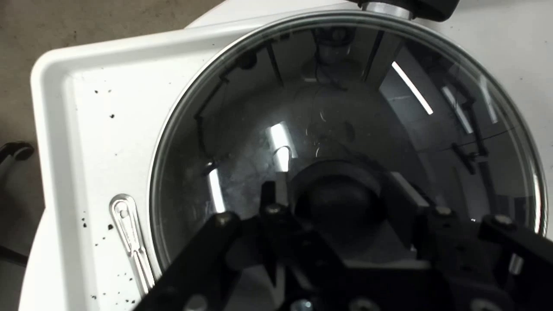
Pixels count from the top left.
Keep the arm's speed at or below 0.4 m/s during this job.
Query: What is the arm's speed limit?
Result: The arm's speed limit is 0.4 m/s.
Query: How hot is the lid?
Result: I can't tell its temperature from a photo.
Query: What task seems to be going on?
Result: Handling a glass pan lid
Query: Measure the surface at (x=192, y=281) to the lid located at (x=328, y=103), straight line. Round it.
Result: 7 inches.
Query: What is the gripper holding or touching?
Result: Apparently the lid's black knob
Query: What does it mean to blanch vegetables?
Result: Boil briefly, then chill in ice water
